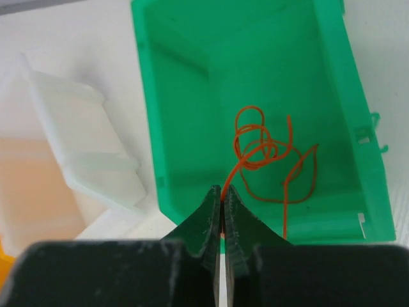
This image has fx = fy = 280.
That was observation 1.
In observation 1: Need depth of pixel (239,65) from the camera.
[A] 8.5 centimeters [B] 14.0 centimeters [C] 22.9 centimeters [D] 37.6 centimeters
C

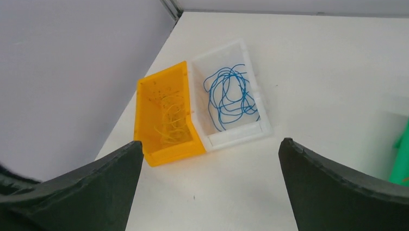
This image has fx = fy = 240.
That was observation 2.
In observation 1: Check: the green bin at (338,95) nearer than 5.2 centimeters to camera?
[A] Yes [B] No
B

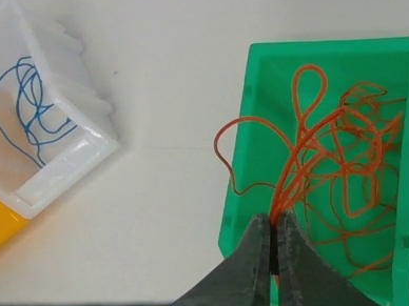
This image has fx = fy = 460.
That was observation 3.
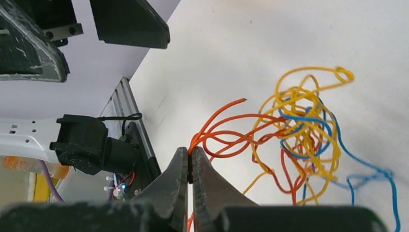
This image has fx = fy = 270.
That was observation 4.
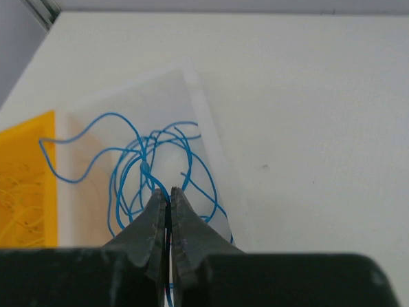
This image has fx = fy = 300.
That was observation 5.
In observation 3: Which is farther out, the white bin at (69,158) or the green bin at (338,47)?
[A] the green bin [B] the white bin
B

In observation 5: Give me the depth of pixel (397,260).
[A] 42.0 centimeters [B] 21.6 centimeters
B

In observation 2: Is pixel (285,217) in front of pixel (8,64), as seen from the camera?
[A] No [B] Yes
B

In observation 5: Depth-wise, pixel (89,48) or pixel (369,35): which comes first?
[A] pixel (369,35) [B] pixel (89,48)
A

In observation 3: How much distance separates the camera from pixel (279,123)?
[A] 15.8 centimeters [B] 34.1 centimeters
B

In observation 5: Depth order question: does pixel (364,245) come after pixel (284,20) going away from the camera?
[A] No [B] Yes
A

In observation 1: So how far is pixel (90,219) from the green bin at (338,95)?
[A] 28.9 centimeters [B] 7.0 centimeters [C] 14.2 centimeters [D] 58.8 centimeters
A

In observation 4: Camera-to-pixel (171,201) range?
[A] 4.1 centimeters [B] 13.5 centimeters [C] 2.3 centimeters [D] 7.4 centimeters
D

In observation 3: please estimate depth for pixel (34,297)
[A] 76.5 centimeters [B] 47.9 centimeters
B

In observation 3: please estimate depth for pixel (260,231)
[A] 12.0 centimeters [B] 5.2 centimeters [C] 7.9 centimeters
A

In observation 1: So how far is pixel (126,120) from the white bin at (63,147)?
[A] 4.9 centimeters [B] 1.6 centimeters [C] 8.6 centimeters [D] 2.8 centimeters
C

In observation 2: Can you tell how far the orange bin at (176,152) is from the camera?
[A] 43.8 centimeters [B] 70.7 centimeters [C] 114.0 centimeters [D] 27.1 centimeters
A

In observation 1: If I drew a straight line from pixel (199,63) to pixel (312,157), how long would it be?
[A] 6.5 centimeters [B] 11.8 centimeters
B

